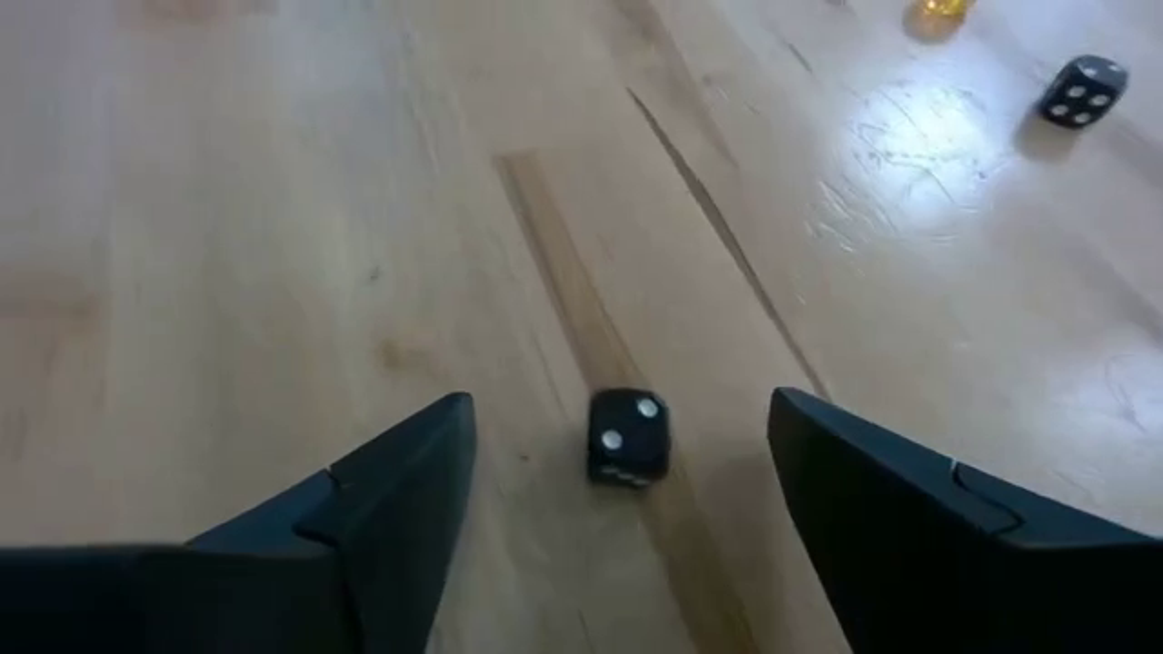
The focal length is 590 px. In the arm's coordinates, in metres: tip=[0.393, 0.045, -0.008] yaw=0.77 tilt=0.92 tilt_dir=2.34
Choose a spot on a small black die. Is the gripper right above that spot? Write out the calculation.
Small black die: pixel (627, 462)
Where the gripper would land: (634, 424)
Offset right in the picture ≈ -0.002 m
Offset up in the picture ≈ -0.009 m
Picture right, in the arm's axes = (cos(yaw), sin(yaw)) = (cos(0.77), sin(0.77)) = (0.718, 0.696)
Picture up, in the arm's axes = (-sin(yaw), cos(yaw)) = (-0.696, 0.718)
Move = offset right × picture right + offset up × picture up = -0.002 × (0.718, 0.696) + (-0.009) × (-0.696, 0.718) = (0.005, -0.008) m
Goal = tip + move = (0.393, 0.045) + (0.005, -0.008) = (0.398, 0.037) m
Length of the move = √(0.005² + (-0.008)²) = 0.009 m
Lined up (within 0.02 m)? 0.009 < 0.02, so yes
